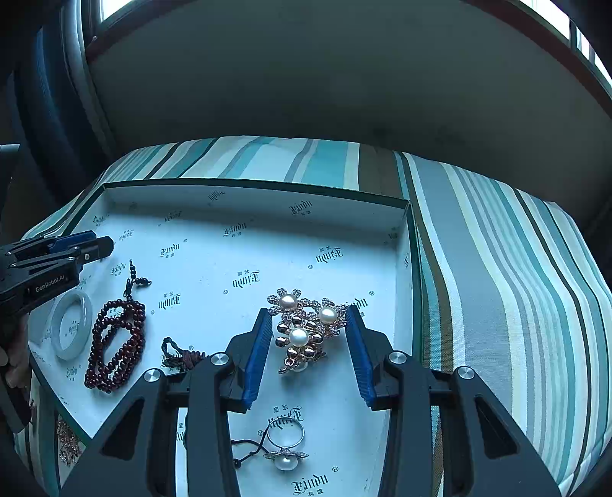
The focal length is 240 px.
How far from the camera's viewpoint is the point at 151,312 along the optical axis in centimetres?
13.7

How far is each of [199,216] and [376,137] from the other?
47.7cm

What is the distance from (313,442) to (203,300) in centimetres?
11.1

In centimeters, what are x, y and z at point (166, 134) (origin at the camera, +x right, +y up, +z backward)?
(-44.0, 37.5, -55.2)

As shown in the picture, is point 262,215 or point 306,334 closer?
point 306,334

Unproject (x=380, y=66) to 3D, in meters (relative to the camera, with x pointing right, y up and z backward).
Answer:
(0.148, 0.400, -0.355)

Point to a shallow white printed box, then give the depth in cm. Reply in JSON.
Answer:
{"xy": [248, 183], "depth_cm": 16.6}

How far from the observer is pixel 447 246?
18.7 cm

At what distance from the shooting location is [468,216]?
0.710 ft

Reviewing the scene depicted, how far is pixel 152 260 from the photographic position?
0.164 metres

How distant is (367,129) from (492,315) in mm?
497

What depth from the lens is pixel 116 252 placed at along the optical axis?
0.559 feet

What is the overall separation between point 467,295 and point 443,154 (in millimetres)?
502

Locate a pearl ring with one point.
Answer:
(285, 458)

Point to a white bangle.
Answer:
[87, 310]

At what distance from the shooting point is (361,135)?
0.506m

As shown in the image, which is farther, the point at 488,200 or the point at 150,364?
the point at 488,200

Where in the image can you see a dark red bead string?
[119, 344]

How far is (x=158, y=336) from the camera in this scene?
0.127 m

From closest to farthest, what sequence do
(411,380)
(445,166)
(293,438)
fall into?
(411,380) → (293,438) → (445,166)

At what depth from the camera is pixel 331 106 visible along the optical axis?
0.458 meters
